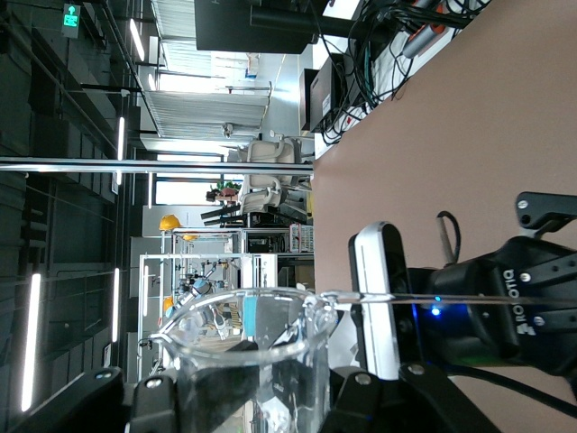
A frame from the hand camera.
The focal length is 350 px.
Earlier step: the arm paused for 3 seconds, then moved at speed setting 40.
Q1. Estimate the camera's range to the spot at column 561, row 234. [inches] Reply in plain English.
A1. Around 16.0 inches.

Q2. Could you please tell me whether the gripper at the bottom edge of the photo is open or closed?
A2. The gripper's fingers are apart, so it is open.

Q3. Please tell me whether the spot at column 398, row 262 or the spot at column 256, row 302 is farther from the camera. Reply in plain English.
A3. The farther one is the spot at column 398, row 262.

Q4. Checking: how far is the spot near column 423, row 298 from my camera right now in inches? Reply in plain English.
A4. Approximately 7.9 inches.

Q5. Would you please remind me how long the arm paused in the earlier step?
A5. The arm paused for 3 seconds.

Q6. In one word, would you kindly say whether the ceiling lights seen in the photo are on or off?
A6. On

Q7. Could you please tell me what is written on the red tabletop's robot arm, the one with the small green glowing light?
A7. The glowing light is blue, and the tabletop is tan; the arm reads "ROBOTIQ".

